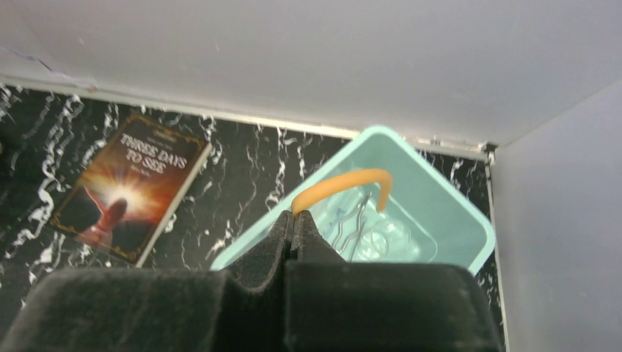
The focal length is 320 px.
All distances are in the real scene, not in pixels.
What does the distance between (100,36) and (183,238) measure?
30.3cm

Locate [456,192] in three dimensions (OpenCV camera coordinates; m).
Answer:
(0.181, 0.017, 0.395)

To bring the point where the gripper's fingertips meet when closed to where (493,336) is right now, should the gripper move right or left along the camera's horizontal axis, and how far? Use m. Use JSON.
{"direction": "right", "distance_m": 0.025}

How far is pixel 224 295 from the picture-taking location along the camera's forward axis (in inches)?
1.60

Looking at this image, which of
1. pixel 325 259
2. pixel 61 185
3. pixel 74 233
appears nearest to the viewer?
pixel 325 259

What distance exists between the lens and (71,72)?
50.6cm

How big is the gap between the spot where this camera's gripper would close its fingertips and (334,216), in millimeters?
364

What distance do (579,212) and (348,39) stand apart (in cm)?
40.0

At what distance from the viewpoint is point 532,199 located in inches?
20.63

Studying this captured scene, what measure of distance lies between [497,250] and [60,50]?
764 millimetres

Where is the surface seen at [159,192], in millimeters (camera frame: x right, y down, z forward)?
(-224, 20, 467)

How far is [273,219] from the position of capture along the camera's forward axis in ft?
1.14

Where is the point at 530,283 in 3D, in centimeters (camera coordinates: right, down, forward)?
(34.6, 16.4, 49.6)

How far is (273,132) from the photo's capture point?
549 millimetres

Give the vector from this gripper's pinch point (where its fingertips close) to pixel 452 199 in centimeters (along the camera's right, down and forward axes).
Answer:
(18.4, 0.7, 24.7)

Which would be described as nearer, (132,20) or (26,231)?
(132,20)

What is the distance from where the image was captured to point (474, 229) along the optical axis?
1.297 feet

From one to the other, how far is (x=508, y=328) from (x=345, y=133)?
41.7cm

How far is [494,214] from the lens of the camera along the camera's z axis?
1.887 ft

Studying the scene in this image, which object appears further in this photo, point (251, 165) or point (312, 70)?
point (251, 165)

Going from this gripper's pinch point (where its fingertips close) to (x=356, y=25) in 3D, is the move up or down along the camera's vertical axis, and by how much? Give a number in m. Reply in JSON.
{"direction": "up", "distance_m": 0.205}

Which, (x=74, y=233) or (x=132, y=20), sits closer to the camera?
(x=132, y=20)

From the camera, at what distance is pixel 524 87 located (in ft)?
1.51

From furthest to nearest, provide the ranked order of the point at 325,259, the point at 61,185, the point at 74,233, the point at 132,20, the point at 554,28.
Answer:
the point at 61,185, the point at 74,233, the point at 132,20, the point at 554,28, the point at 325,259

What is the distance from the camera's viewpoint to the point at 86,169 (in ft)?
1.53

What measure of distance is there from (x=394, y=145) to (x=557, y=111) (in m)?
0.30

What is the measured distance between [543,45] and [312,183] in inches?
13.14
